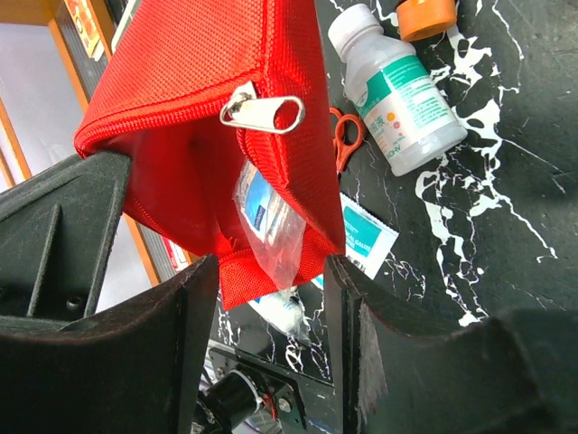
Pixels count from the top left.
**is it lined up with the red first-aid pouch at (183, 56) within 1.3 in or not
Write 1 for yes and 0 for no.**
0

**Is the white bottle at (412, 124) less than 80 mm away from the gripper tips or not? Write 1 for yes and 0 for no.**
0

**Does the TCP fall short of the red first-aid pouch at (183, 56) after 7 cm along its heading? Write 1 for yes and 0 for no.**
0

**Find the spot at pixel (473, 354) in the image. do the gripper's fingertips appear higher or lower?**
higher

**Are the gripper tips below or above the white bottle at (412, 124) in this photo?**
below

